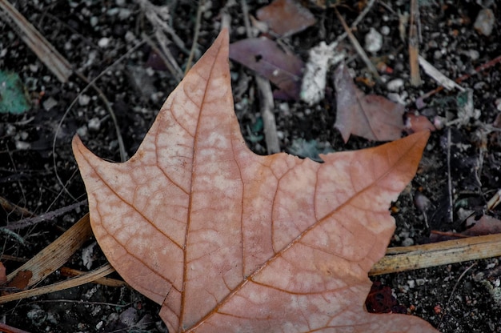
the brown leaf fragment at [365, 111] distance from point [492, 258] - 6.6 centimeters.
point [428, 168] range from camera - 24.6 centimeters.
depth to the brown leaf fragment at [365, 111] - 24.9 centimeters.
